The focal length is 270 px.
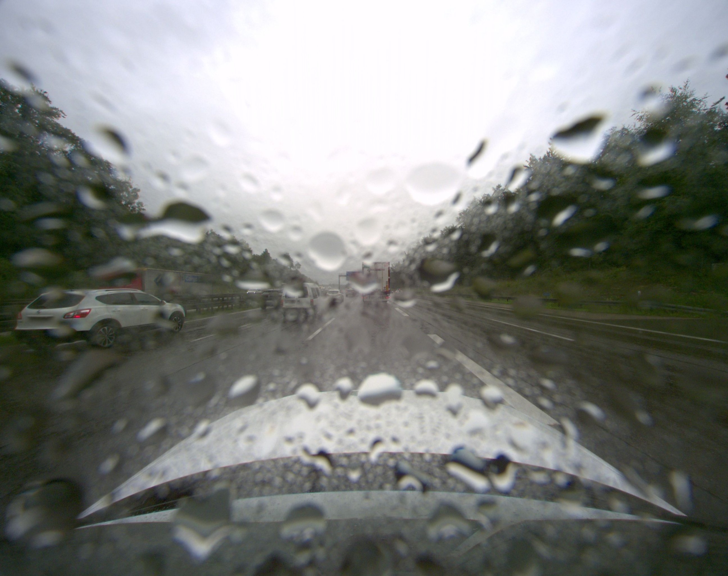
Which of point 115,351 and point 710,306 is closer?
point 115,351

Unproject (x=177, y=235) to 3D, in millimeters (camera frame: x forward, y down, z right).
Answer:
(77026, -14135, -54074)

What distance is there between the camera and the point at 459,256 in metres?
63.6

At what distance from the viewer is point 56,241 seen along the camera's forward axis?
39.0 meters

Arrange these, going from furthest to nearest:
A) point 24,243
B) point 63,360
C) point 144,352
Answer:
point 24,243 > point 144,352 > point 63,360

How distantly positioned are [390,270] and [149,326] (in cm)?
1916

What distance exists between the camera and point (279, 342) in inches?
544

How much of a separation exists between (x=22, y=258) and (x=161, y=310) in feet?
157

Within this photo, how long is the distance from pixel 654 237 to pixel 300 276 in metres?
21.2

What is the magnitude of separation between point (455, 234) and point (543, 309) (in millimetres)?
46960

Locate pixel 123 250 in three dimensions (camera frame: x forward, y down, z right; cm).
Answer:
(5061, -659, -4573)

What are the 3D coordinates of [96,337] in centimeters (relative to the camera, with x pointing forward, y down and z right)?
(697, 129, -698)

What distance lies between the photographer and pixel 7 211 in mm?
29483

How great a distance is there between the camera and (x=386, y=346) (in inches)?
998

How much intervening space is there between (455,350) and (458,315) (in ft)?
28.7

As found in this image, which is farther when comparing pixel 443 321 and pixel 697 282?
pixel 697 282

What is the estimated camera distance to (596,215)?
2527cm

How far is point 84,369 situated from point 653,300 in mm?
25759

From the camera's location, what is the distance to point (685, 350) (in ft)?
20.9

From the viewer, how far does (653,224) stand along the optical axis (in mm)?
17140

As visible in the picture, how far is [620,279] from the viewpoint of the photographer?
19121 millimetres

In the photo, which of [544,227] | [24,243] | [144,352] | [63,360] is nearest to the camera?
[63,360]

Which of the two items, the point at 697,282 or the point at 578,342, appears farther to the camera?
the point at 697,282
